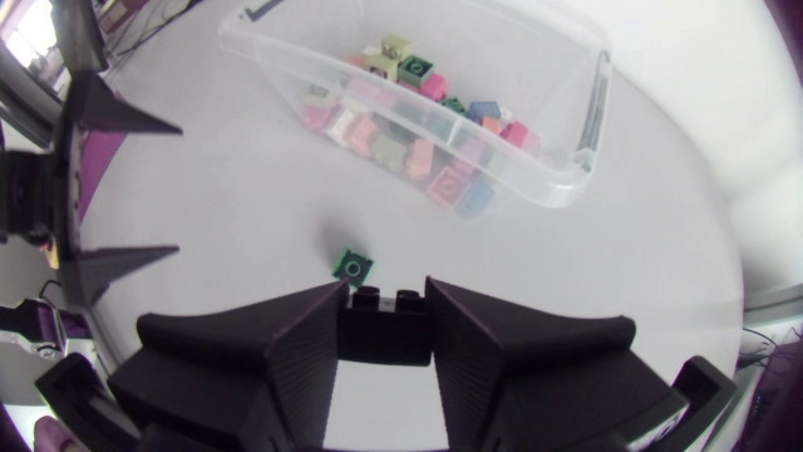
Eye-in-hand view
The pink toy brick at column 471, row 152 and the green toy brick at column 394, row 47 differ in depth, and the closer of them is the pink toy brick.
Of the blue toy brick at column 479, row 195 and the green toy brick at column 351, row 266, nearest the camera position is the blue toy brick.
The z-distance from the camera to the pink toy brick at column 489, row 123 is 29 cm.
